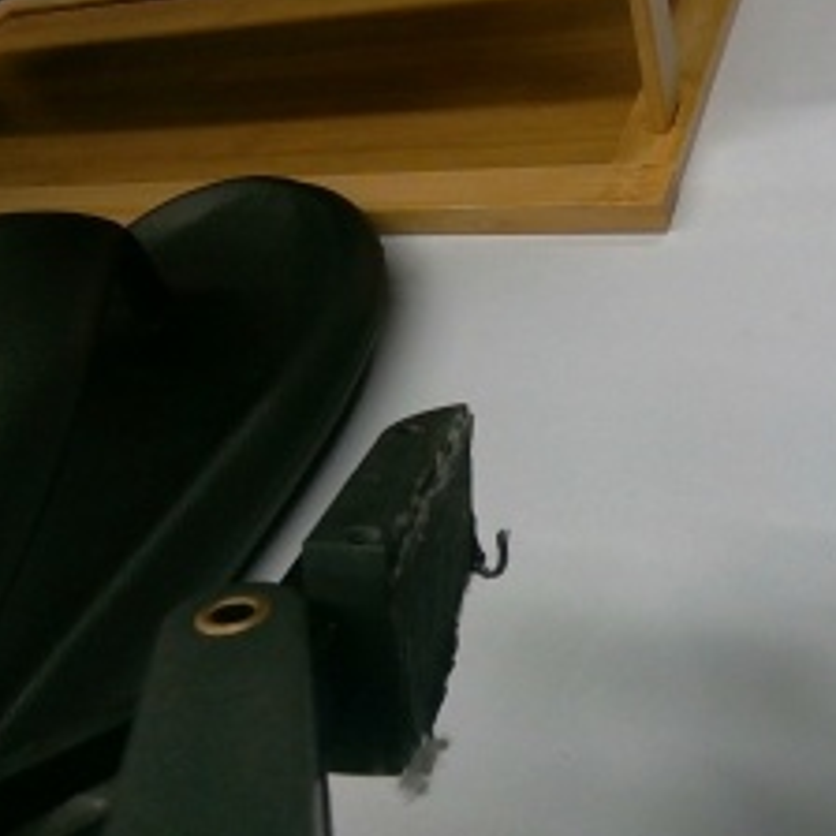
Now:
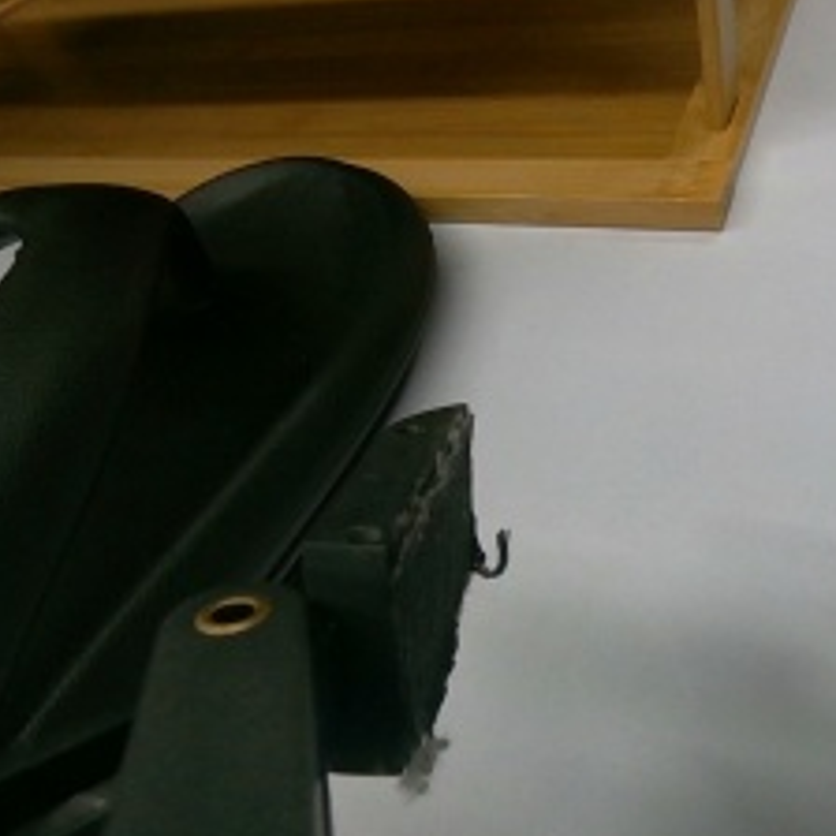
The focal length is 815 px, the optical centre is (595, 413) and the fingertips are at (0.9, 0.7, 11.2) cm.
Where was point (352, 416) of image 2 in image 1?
[307, 425]
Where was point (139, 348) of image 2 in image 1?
[88, 371]
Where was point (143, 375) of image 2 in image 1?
[97, 397]
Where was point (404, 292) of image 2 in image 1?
[356, 305]
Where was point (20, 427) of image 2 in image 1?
out of view
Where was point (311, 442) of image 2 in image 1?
[265, 454]
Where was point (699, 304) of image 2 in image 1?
[647, 304]
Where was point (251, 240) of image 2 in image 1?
[204, 261]
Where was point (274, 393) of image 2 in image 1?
[227, 408]
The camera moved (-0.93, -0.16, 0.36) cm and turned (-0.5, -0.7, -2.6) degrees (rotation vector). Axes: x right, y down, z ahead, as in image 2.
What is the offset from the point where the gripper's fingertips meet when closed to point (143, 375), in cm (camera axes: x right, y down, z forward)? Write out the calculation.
Match in image 1: (97, 397)
Lens distortion: small
With the camera's turn undone = (97, 397) rotated by (0.5, 0.7, 2.6) degrees = (112, 368)
Shift in x = 112 - 143 = -31 px
Pixels from centre = 112 - 595 = -483 px
Depth = (focal length * move right - pixels from centre * move ahead) / shift = (815 * (-0.93) - (-483) * 0.36) / (-31) = (-757.95 - (-173.88)) / (-31) = -584.07 / (-31) = 18.8 cm
Right of the camera = (x - centre x) * depth / focal length = (143 - 595) * 18.8 / 815 = -10.4 cm
Down from the camera = (y - centre y) * depth / focal length = (375 - 413) * 18.8 / 815 = -0.9 cm
From the fingertips = (right, down, depth) - fingertips = (-10.4, -0.9, 18.8) - (0.9, 0.7, 11.2) = (-11.3, -1.6, 7.6) cm
Between the fingers? no
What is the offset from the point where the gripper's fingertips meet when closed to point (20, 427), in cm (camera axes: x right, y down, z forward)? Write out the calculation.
Match in image 1: out of view, so can't triangulate
Depth: about 13.5 cm
Right of the camera = (x - centre x) * depth / focal length = (20 - 595) * 13.5 / 815 = -9.5 cm
Down from the camera = (y - centre y) * depth / focal length = (427 - 413) * 13.5 / 815 = 0.2 cm
From the fingertips = (right, down, depth) - fingertips = (-9.5, 0.2, 13.5) - (0.9, 0.7, 11.2) = (-10.4, -0.5, 2.3) cm
Between the fingers? no
